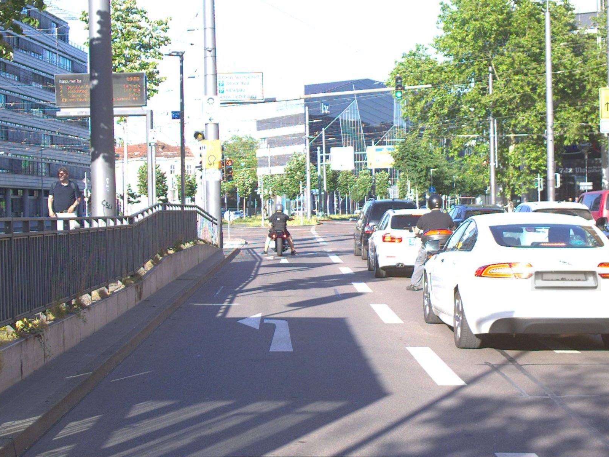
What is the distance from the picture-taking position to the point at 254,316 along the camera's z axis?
18.2m

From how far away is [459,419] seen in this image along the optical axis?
954cm

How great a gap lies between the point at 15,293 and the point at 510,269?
503 cm

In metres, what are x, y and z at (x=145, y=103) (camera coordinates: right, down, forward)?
(-2.92, -2.29, 23.94)

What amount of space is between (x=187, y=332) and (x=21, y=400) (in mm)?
6482

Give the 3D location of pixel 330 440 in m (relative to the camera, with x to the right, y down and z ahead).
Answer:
(0.17, 1.38, 8.55)

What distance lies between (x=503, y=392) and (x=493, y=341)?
2.83 meters

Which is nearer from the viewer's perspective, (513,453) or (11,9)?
(513,453)

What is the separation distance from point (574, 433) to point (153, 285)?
36.3ft

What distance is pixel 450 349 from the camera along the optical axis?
46.5ft

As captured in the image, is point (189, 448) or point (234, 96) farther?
point (234, 96)

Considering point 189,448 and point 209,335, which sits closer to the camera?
point 189,448

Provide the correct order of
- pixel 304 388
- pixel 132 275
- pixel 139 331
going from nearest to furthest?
pixel 304 388, pixel 139 331, pixel 132 275

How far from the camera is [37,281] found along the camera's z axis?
11443 mm

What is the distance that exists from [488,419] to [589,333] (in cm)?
362

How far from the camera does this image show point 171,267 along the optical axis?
21.8 m

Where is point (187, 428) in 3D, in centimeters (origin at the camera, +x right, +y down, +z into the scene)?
(-81, 138, 902)

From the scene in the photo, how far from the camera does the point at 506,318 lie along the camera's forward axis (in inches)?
512

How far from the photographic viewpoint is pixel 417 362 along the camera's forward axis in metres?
12.9

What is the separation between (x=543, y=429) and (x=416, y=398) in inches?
64.0

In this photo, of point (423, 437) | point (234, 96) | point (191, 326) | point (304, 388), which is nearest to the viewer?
point (423, 437)

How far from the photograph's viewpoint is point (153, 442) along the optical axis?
28.0 ft

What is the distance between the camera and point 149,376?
11735 millimetres
